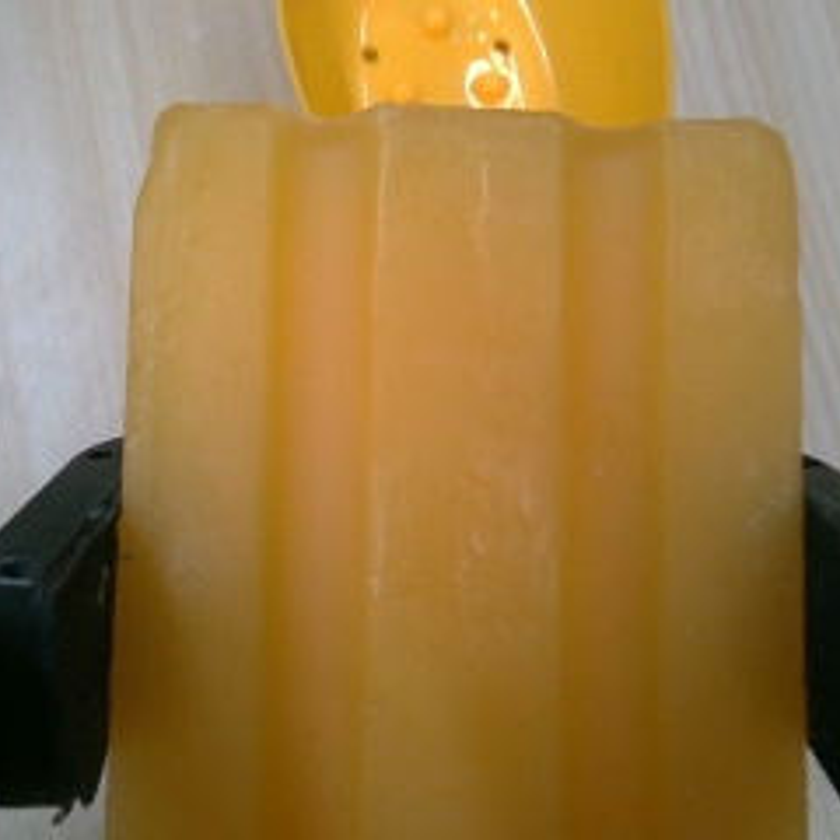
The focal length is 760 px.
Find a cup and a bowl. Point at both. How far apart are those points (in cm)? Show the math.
Cup: at (596, 57), depth ≈ 21.0 cm
Bowl: at (481, 54), depth ≈ 20.9 cm
Difference across the image ≈ 3.2 cm
Depth difference = 21.0 - 20.9 = 0.1 cm
Distance = sqrt(difference across the image^2 + depth difference^2) = sqrt(3.2^2 + 0.1^2) = 3.2 cm
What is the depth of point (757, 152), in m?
0.079
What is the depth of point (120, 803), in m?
0.075
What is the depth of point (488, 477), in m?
0.075
